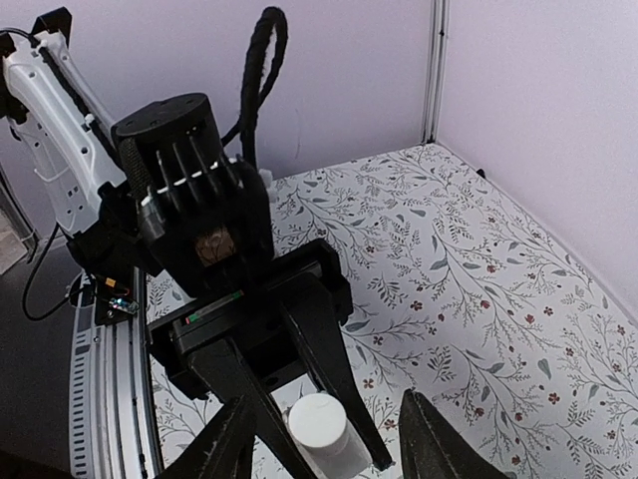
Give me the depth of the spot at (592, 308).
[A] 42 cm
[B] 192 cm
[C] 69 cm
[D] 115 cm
A
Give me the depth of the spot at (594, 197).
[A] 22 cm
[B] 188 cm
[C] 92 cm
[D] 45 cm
D
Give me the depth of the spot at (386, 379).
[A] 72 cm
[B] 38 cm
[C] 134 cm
B
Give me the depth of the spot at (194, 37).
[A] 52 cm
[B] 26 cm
A
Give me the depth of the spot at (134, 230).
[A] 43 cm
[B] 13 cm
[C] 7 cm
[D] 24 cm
D
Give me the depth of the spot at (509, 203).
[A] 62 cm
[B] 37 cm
A
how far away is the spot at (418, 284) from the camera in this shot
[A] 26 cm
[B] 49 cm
B
